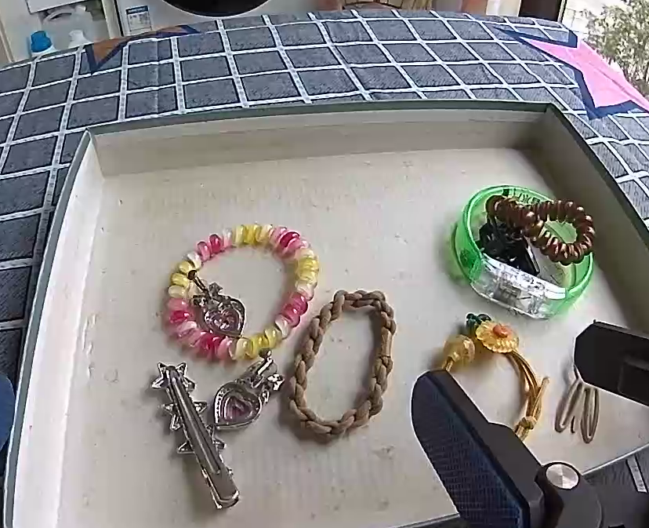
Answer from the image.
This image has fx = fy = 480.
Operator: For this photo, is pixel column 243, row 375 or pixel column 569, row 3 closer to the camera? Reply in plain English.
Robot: Weighing pixel column 243, row 375 against pixel column 569, row 3 for camera distance, the nearer is pixel column 243, row 375.
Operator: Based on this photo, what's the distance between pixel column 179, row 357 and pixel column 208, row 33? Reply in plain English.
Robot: The Euclidean distance from pixel column 179, row 357 to pixel column 208, row 33 measures 304 millimeters.
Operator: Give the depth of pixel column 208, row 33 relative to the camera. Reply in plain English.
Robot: The image puts pixel column 208, row 33 at a depth of 375 millimeters.
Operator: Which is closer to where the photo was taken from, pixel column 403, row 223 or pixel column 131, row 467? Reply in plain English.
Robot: The nearer to the camera, of pixel column 403, row 223 and pixel column 131, row 467, is pixel column 131, row 467.
